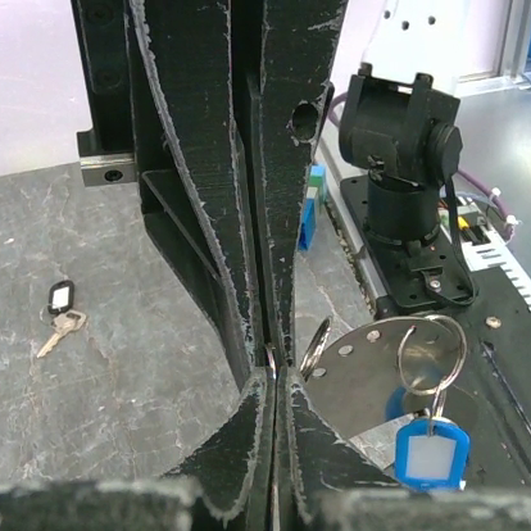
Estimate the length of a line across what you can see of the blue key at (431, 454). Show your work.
Real size: about 2.2 cm
Opposite edges: (395, 454), (468, 454)
Size in pixels = 468 - 395 = 73 px
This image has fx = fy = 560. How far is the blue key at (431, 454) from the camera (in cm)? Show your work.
Distance = focal length * real size / size in pixels = 560 * 2.2 / 73 = 16.9 cm
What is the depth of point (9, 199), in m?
0.632
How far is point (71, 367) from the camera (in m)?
0.438
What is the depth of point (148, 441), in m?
0.383
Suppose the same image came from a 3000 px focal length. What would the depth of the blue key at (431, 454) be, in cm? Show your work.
Distance = focal length * real size / size in pixels = 3000 * 2.2 / 73 = 90.4 cm
